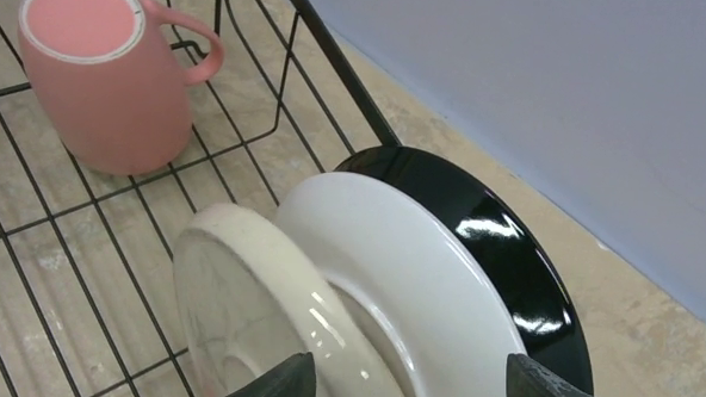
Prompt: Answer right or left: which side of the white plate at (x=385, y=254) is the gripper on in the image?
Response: right

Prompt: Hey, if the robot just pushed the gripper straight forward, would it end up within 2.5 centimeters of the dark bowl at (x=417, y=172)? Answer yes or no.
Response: yes

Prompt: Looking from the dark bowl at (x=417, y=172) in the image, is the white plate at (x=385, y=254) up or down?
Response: down

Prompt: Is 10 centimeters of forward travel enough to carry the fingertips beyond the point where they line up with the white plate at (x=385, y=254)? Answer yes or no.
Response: yes

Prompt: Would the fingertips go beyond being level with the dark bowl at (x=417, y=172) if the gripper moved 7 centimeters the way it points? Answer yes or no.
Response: no

